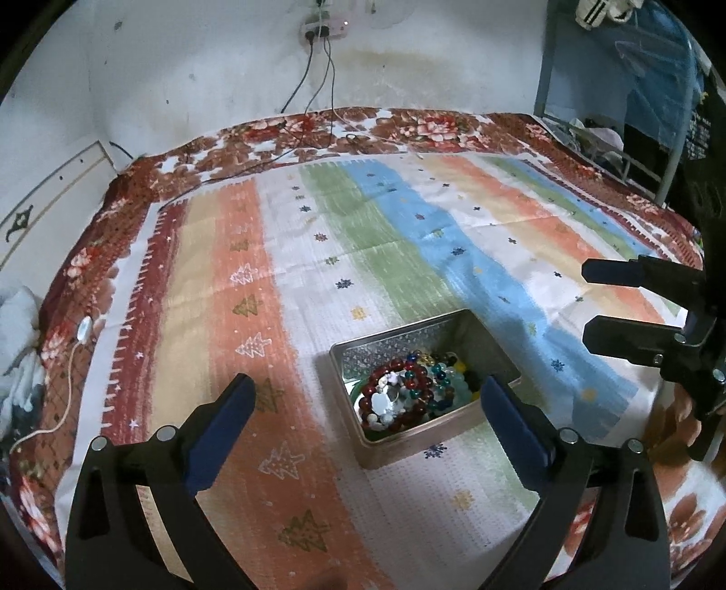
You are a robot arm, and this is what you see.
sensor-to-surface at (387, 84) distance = 35.9 inches
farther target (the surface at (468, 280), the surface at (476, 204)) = the surface at (476, 204)
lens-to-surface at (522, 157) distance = 36.2 inches
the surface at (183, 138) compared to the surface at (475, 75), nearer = the surface at (183, 138)
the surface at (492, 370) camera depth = 9.4 inches
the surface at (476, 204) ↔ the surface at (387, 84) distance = 31.3 inches
